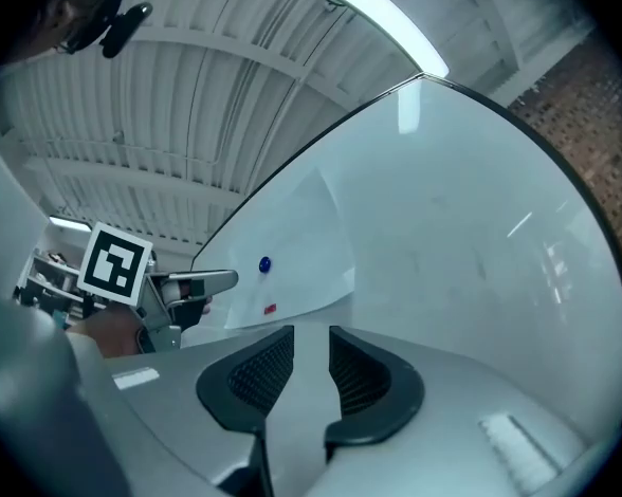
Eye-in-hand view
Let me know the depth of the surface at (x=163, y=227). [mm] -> 2167
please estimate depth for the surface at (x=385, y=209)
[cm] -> 17.4
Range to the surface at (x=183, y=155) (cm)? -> 126.0
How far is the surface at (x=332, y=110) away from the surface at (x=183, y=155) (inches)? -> 60.9
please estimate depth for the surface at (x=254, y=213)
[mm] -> 396
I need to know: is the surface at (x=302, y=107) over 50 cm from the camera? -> yes
